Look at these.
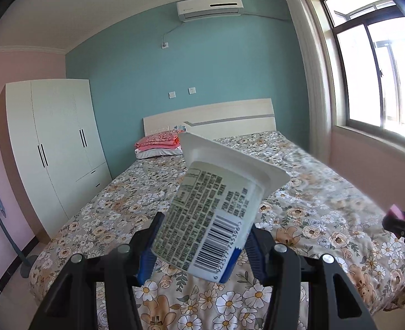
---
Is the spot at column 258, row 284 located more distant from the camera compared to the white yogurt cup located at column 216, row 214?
yes

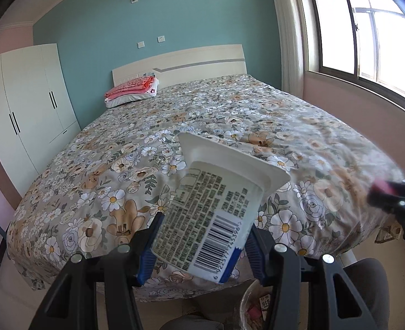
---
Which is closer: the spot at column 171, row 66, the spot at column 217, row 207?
the spot at column 217, row 207

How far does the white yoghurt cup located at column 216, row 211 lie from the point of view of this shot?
7.3 cm

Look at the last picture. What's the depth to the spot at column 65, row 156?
83.8 cm

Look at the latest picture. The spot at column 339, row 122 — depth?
62.2 cm

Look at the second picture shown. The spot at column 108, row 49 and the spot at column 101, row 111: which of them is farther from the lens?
the spot at column 101, row 111

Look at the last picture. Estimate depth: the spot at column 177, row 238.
7.0 cm

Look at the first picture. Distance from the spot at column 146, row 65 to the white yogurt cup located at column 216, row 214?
257.5 cm

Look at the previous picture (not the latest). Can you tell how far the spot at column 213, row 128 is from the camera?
217.8 cm

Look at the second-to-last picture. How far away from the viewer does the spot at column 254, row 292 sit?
34.8 cm

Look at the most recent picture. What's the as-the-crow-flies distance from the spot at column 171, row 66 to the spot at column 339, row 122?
198.6 cm

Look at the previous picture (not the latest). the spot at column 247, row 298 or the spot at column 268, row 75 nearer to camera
the spot at column 247, row 298

